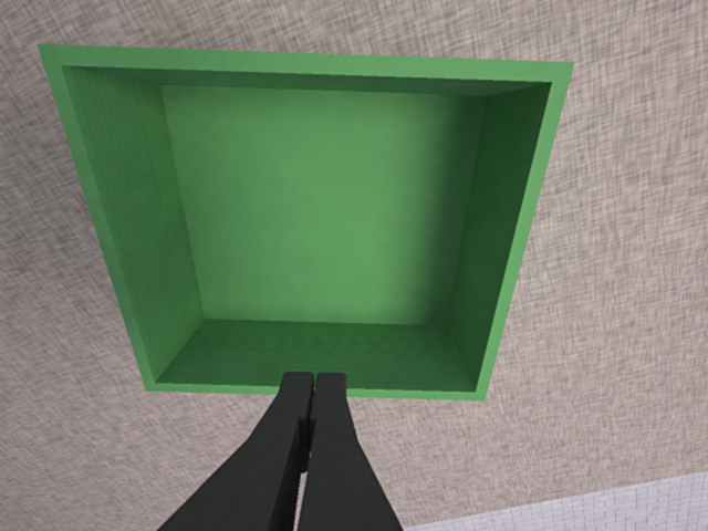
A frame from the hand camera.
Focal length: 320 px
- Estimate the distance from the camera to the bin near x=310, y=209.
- 20.4 cm
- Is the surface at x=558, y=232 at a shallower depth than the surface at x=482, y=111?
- nope
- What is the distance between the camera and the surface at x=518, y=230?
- 14.1 cm
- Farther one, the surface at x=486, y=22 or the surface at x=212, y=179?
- the surface at x=212, y=179
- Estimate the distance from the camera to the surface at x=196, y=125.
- 18.5 cm
